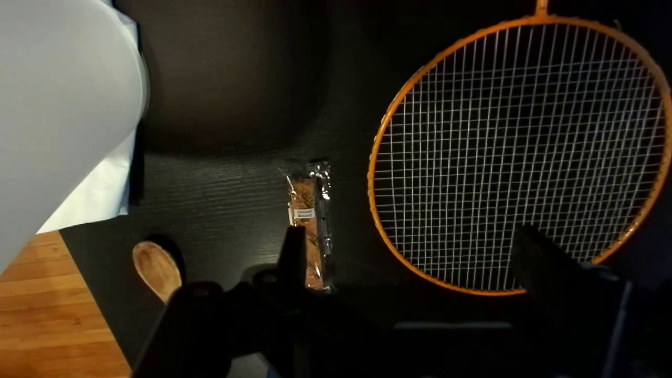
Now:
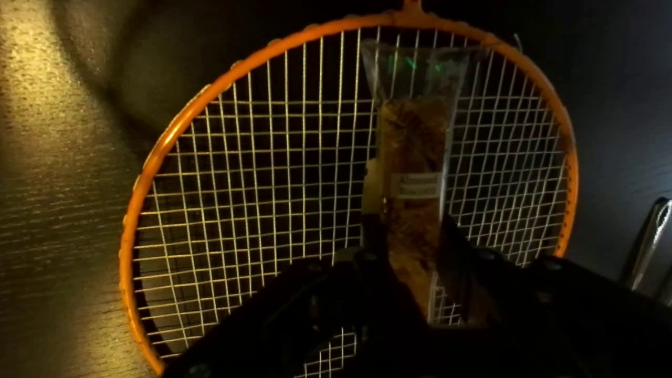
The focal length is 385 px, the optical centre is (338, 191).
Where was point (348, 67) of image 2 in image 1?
[500, 50]
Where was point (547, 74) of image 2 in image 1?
[644, 43]
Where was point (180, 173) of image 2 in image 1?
[404, 113]
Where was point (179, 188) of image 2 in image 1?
[402, 122]
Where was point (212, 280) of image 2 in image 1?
[412, 176]
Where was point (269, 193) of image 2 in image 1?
[448, 126]
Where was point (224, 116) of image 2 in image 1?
[430, 82]
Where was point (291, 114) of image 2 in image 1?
[465, 79]
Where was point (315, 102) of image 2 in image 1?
[479, 71]
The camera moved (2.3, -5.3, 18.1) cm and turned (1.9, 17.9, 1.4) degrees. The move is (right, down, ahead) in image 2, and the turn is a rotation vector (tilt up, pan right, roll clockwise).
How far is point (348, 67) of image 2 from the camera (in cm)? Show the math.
Match in image 1: (500, 50)
Lens distortion: small
Without the rotation = (500, 50) rotated by (-1.9, -17.9, -1.4) degrees = (367, 72)
Disparity in x = 367 - 348 = 19 px
Pixels from centre = 367 - 338 = 29 px
Depth = (focal length × move right - pixels from centre × move ahead) / disparity = (385 × 2.3 - 29 × 18.1) / 19 = (885.5 - 524.9) / 19 = 360.6 / 19 = 19.0 cm
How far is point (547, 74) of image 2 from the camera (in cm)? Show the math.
Match in image 1: (644, 43)
Lens distortion: small
Without the rotation = (644, 43) rotated by (-1.9, -17.9, -1.4) degrees = (478, 75)
Disparity in x = 478 - 547 = -69 px
Pixels from centre = 478 - 338 = 140 px
Depth = (focal length × move right - pixels from centre × move ahead) / disparity = (385 × 2.3 - 140 × 18.1) / (-69) = (885.5 - 2534) / (-69) = -1648.5 / (-69) = 23.9 cm
